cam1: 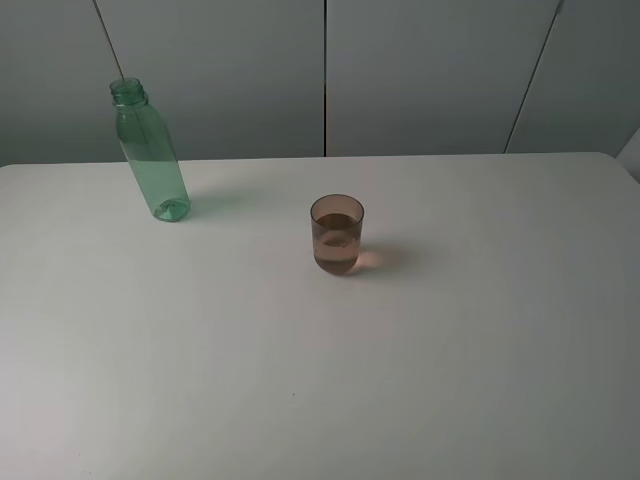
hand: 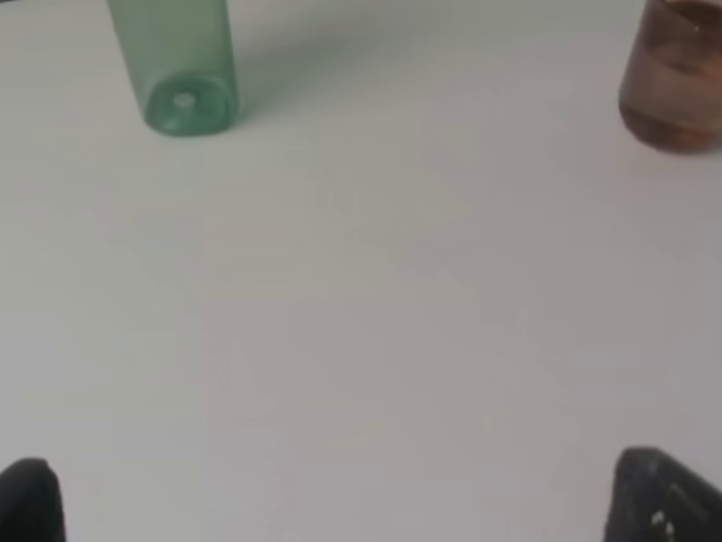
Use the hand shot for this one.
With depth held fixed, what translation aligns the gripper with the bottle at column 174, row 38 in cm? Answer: Left 7.0 centimetres and up 1.2 centimetres.
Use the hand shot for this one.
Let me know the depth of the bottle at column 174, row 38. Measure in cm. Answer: 47.1 centimetres.
